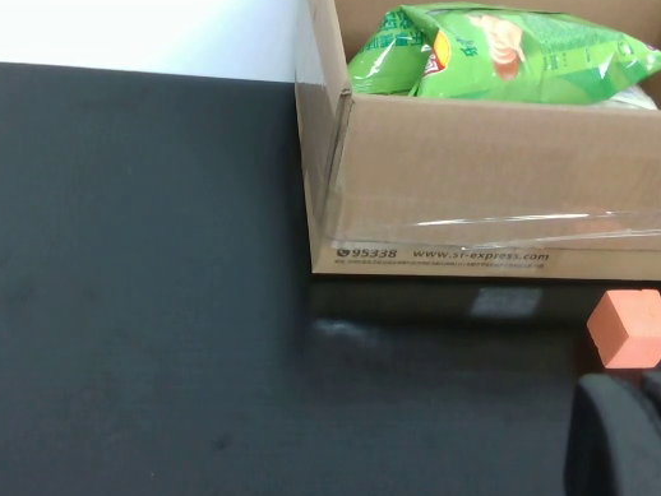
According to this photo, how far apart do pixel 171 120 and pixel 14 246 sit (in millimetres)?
170

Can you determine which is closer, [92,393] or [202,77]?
[92,393]

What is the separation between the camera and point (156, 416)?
1.418 feet

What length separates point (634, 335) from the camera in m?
0.490

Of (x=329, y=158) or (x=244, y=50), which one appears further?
(x=244, y=50)

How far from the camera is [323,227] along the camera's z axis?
48.5 centimetres

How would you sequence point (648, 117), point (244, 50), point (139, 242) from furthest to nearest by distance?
point (244, 50) → point (139, 242) → point (648, 117)

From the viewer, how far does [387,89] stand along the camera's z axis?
0.489 meters

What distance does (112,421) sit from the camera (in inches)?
16.80

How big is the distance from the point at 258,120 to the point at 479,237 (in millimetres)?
224

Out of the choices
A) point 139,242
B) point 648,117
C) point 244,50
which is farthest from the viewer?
point 244,50

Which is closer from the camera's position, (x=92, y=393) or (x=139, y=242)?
(x=92, y=393)

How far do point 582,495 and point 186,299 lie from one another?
40.6 centimetres

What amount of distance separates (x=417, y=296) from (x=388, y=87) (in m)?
0.141

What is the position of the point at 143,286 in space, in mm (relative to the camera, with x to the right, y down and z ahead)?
(-120, 24, 494)

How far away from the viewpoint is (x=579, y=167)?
0.457m

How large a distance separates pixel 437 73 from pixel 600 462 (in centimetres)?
37.3

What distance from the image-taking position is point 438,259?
1.695 ft

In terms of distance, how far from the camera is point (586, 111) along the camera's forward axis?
1.399 feet

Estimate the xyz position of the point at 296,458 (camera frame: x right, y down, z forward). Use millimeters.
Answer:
(-19, 116, 427)

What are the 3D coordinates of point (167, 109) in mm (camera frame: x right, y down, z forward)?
(-131, -113, 622)

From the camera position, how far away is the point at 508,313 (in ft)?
1.719

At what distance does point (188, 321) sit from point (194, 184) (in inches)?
5.03
